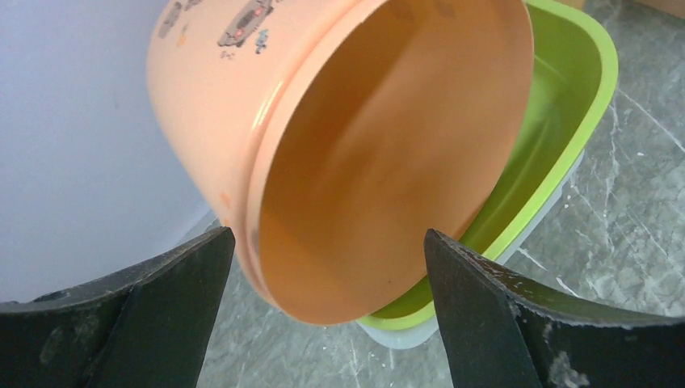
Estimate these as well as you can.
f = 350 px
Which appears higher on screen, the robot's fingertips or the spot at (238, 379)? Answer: The robot's fingertips are higher in the photo.
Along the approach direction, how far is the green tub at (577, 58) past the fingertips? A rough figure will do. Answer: Still 147 millimeters.
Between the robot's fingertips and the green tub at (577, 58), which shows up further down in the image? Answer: The robot's fingertips are further down in the image.
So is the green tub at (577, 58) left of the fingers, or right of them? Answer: Looks like right.
